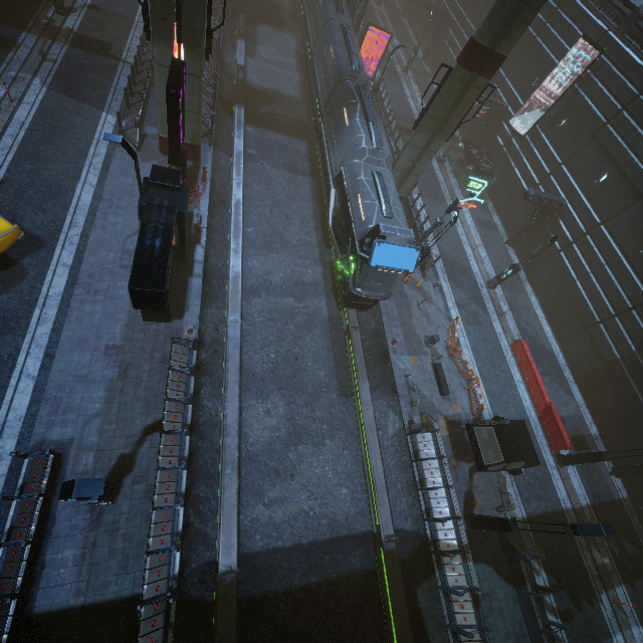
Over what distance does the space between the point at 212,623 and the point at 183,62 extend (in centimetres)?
2144

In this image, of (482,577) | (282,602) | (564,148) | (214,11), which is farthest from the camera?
(214,11)

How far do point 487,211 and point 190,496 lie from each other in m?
31.0

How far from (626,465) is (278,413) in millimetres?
21010

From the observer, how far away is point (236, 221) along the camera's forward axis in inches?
741

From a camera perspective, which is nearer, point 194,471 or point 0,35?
point 194,471

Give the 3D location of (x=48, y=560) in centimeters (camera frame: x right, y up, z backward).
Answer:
(-829, -725, -977)

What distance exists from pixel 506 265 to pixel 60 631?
102 feet

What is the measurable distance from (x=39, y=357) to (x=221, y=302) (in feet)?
24.6

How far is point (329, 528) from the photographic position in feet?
45.3

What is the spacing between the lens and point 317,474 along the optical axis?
1466cm

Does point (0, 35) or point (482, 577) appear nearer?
point (482, 577)

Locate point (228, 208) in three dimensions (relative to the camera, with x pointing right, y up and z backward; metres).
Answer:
(-5.76, 7.01, -19.94)

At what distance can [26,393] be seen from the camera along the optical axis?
11.4 meters

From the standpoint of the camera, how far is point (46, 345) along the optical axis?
12328 millimetres

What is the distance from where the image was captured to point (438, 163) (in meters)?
30.0

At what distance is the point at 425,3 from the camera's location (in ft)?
118

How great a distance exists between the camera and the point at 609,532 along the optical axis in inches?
415

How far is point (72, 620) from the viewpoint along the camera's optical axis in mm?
9391

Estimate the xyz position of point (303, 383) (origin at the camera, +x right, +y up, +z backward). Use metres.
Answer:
(-0.90, -3.16, -16.45)

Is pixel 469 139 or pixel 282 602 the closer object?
pixel 282 602

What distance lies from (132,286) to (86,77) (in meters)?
18.0

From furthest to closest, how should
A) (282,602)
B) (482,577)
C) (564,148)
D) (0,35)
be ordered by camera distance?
(564,148) → (0,35) → (482,577) → (282,602)
